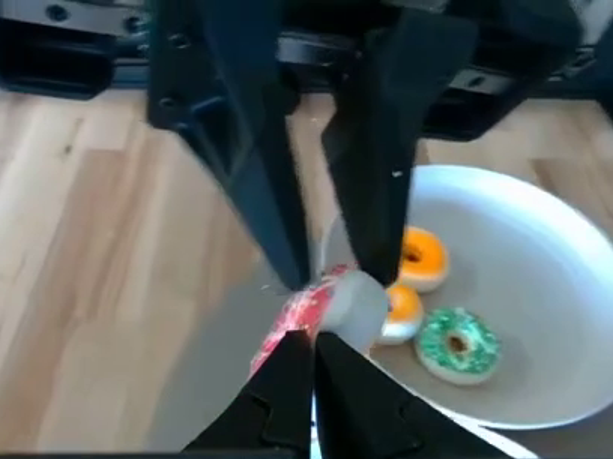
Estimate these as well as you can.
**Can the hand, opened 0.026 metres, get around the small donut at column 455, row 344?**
No.

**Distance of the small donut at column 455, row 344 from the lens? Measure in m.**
Looks like 0.289 metres.

